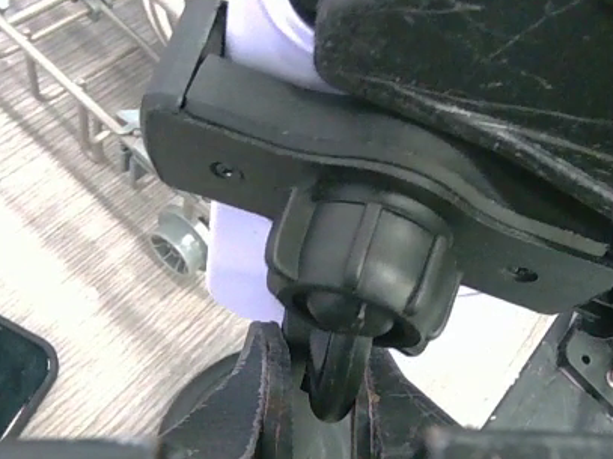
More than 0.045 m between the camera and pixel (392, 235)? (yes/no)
yes

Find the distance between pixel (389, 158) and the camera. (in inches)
The camera is separated from pixel (389, 158) by 3.1 in.

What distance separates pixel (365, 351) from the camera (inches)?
Pixel (365, 351) appears at a camera distance of 4.1 in.

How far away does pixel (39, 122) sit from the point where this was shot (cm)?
From where the picture was taken, pixel (39, 122) is about 30.6 cm away.

